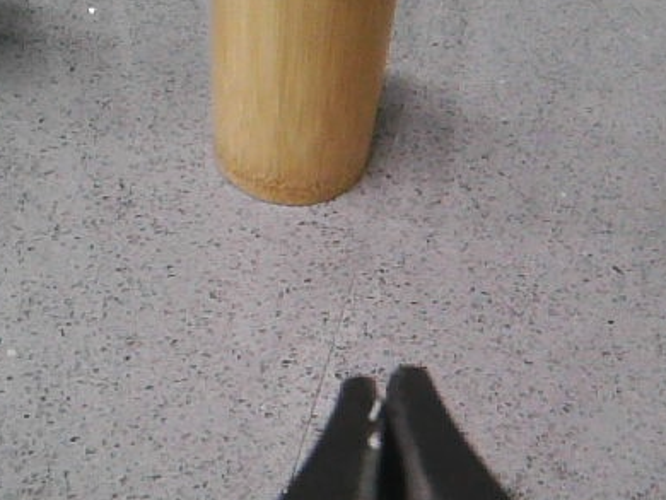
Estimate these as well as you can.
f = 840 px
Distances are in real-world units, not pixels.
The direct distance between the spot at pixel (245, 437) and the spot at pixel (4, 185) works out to 17.0 cm.
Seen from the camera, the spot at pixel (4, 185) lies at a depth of 39.7 cm.
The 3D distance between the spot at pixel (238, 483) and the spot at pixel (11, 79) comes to 25.4 cm.
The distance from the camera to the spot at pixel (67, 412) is 32.7 cm.
